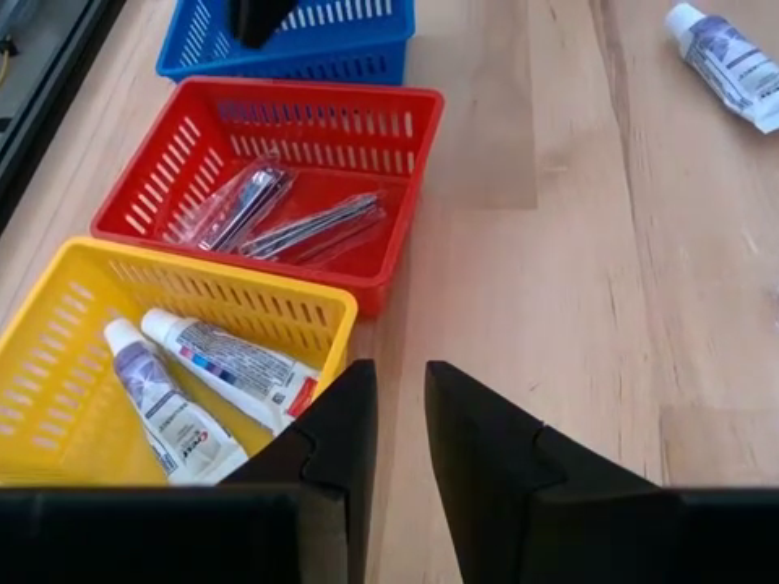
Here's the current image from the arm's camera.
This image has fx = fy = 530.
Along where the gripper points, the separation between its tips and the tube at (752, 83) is 199 mm.
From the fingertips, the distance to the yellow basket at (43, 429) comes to 215 mm.
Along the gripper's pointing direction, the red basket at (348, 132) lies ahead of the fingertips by 204 mm.
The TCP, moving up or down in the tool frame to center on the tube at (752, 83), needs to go 67 mm up.
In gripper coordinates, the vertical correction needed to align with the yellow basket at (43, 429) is 88 mm down.
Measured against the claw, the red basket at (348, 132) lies left.
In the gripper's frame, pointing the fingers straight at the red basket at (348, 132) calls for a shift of 15 mm left and 42 mm up.
